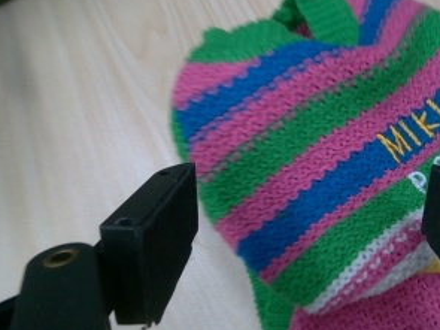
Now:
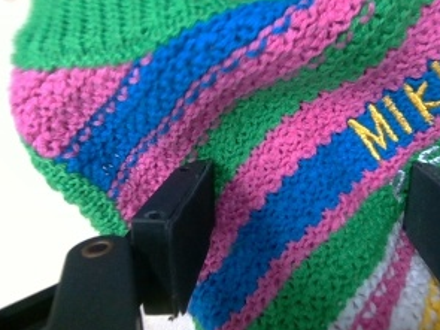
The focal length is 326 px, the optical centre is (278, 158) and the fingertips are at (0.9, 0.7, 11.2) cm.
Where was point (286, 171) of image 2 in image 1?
[328, 167]
